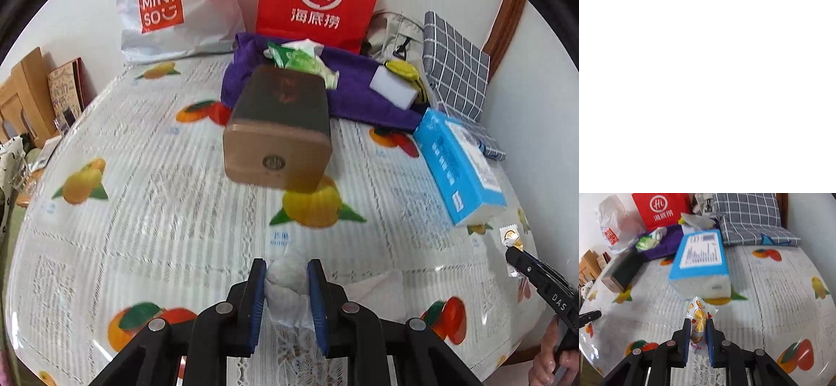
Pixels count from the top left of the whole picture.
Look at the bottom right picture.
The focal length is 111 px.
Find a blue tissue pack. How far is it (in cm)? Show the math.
Pixel: (701, 263)
Edges: (670, 270), (726, 262)
Size in the image = sqrt((726 - 670)**2 + (270 - 262)**2) = 57 px
True size ~ 8.6 cm
Distance = focal length * true size / size in the image = 111 * 8.6 / 57 = 16.7 cm
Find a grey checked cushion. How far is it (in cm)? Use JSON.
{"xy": [746, 208], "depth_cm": 28.7}
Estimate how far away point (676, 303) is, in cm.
19.9
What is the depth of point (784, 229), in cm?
26.6
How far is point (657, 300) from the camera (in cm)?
21.3
